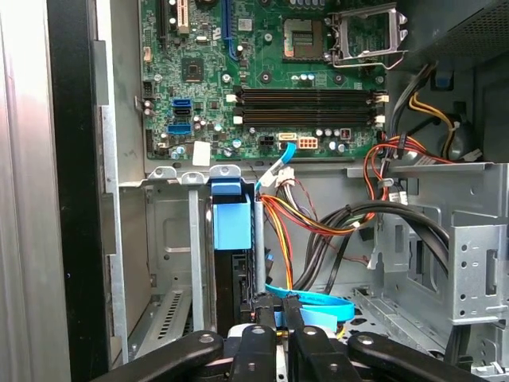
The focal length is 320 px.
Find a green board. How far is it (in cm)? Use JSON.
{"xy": [170, 65], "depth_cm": 30.4}
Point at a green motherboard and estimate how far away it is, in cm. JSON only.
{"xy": [239, 79], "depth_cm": 30.9}
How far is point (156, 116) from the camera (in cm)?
30.5
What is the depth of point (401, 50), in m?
0.298
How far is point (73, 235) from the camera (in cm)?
15.4
